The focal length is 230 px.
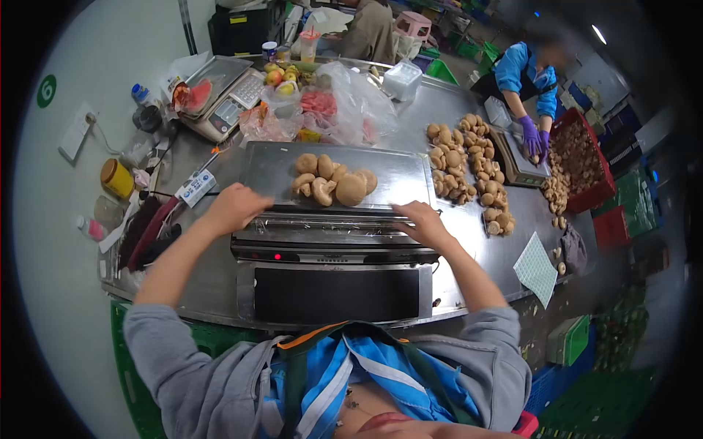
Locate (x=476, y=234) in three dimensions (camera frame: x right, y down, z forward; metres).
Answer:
(0.435, 0.083, 0.756)

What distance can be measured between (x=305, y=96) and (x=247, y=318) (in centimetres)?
77.6

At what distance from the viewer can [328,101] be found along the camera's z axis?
780 mm

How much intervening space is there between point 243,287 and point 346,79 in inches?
30.06

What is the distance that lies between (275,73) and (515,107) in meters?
1.104

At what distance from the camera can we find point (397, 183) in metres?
0.549

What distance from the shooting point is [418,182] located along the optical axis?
1.861 ft

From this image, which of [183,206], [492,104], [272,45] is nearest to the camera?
[183,206]

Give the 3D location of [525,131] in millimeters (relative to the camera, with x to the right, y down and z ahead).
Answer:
(817, -399, 828)

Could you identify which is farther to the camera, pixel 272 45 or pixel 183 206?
pixel 272 45

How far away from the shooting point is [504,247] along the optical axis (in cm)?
77.7

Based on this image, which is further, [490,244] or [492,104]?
[492,104]

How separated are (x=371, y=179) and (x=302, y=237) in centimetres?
19.0

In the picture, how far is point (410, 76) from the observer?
2.861 ft

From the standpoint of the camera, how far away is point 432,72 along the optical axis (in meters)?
2.418

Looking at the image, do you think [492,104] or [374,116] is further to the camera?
[492,104]

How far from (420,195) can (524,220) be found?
0.727 meters

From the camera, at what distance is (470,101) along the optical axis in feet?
3.594

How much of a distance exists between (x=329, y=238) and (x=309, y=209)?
0.238 ft

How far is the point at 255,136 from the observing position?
63.6 centimetres

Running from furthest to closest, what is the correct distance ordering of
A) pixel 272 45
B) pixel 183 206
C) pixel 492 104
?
pixel 492 104, pixel 272 45, pixel 183 206

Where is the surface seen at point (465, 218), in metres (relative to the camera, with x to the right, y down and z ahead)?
(0.397, 0.020, 0.777)

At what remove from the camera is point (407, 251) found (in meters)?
0.520
